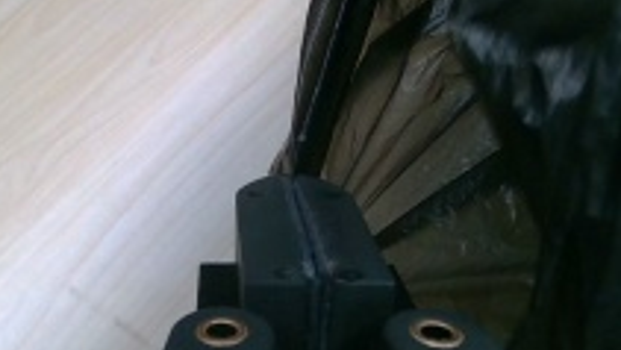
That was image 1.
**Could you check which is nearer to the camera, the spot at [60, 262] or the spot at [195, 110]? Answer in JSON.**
{"answer": "spot at [60, 262]"}

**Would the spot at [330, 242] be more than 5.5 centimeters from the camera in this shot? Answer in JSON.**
{"answer": true}

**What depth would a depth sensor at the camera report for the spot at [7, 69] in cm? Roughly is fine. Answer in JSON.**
{"answer_cm": 34}

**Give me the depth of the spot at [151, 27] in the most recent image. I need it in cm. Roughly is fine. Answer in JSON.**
{"answer_cm": 36}

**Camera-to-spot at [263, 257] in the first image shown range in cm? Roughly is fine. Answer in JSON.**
{"answer_cm": 9}

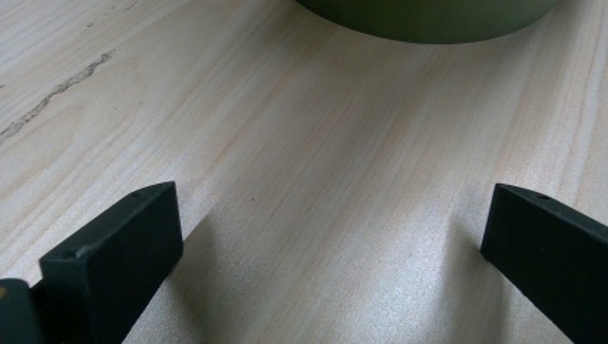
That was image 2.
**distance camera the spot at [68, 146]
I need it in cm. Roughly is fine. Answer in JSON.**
{"answer_cm": 11}

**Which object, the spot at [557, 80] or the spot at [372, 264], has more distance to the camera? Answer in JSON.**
{"answer": "spot at [557, 80]"}

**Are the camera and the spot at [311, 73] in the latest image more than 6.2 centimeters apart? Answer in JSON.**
{"answer": true}

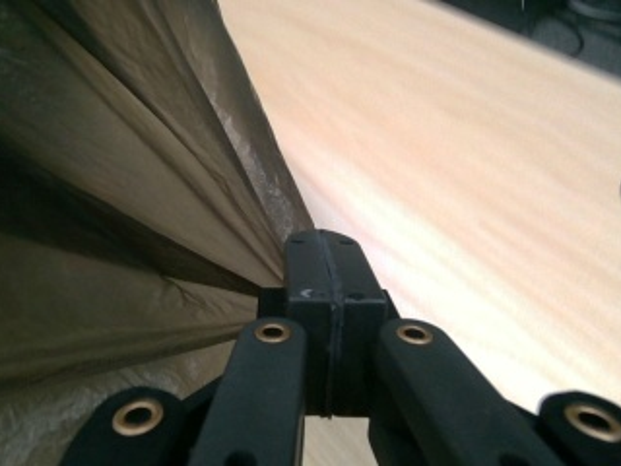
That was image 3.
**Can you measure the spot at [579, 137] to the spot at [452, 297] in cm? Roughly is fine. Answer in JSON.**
{"answer_cm": 16}

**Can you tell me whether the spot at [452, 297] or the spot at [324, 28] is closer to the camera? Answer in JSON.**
{"answer": "spot at [452, 297]"}

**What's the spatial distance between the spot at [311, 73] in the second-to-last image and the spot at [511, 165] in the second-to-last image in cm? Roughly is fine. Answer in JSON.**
{"answer_cm": 8}

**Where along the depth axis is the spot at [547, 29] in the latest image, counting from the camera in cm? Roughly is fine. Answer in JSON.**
{"answer_cm": 160}

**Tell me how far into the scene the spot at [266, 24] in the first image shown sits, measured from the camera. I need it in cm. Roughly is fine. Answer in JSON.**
{"answer_cm": 38}

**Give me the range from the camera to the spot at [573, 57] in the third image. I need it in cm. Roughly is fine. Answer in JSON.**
{"answer_cm": 151}

